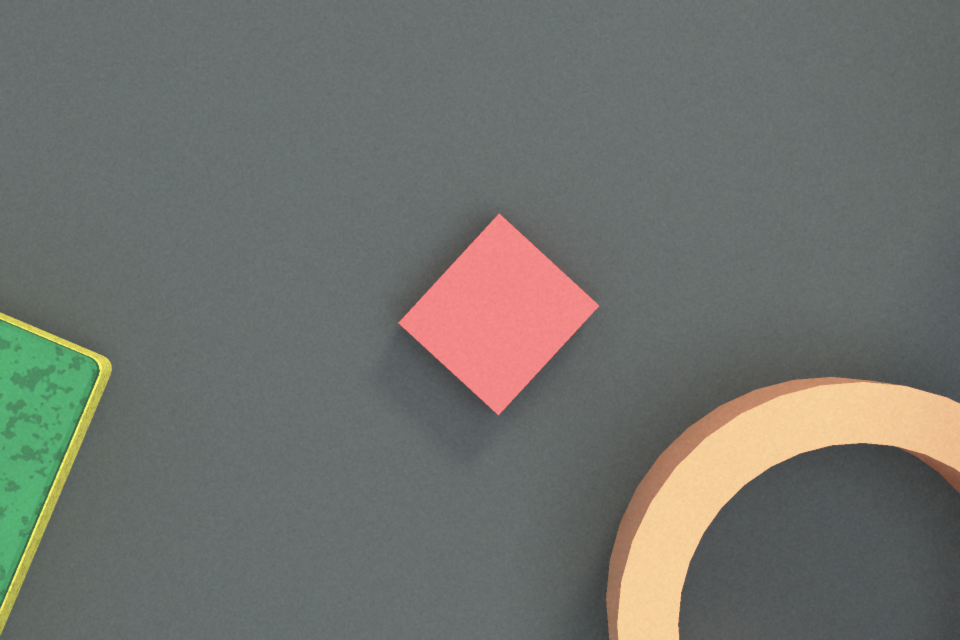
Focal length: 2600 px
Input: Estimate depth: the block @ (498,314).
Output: 571 millimetres.
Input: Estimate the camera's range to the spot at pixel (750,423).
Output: 539 millimetres.
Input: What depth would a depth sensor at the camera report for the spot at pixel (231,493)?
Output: 587 millimetres.
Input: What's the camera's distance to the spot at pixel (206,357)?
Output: 587 millimetres.
